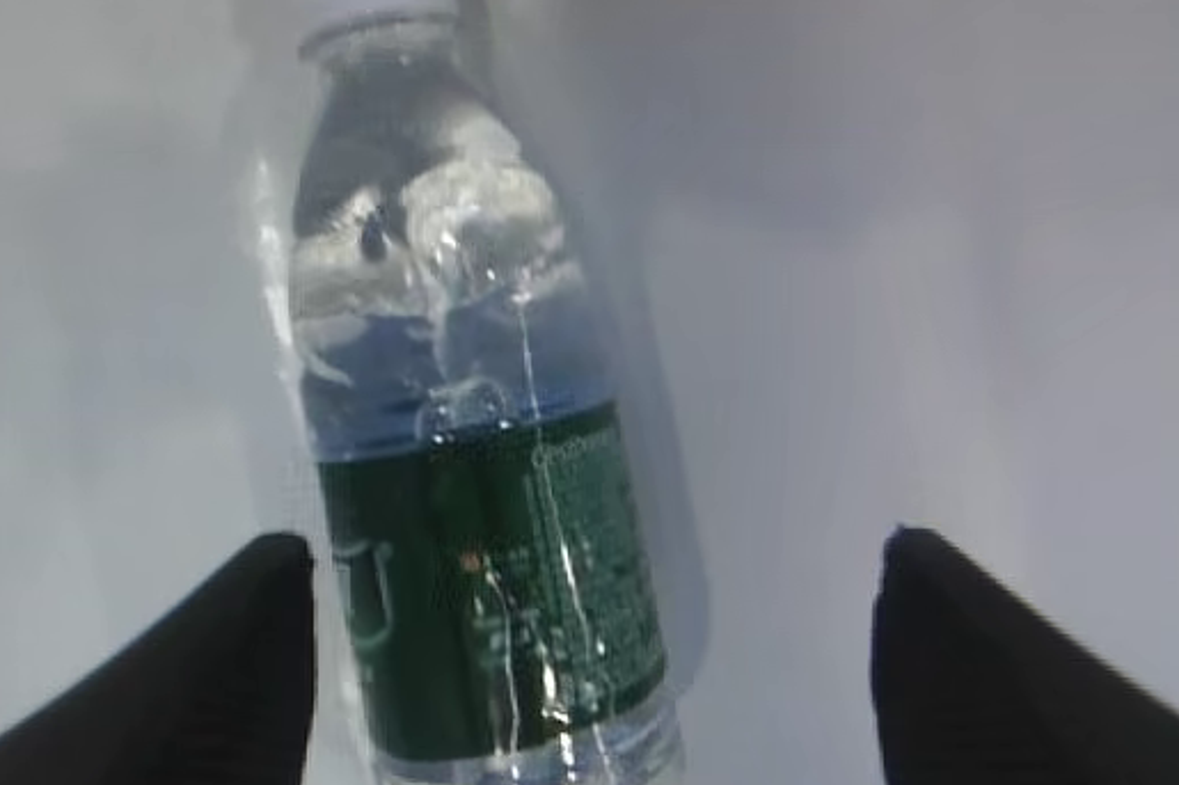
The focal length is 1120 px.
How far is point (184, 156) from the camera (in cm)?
24.2
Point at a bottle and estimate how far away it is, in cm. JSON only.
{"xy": [461, 392], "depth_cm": 20.6}
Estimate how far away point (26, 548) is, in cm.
23.9
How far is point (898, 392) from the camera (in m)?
0.261
